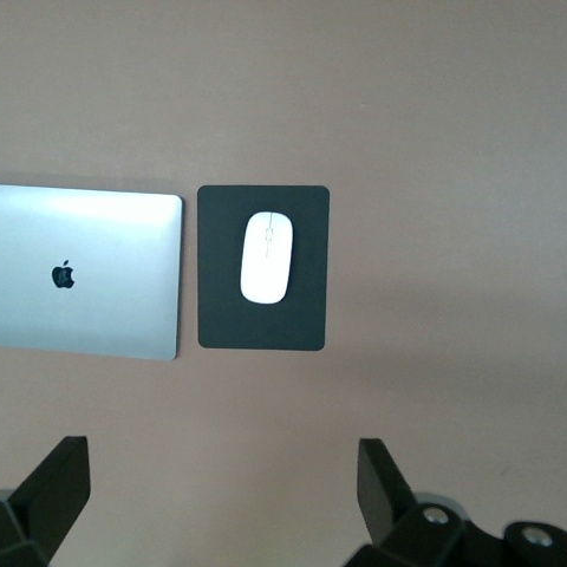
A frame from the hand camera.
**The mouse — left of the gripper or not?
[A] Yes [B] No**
B

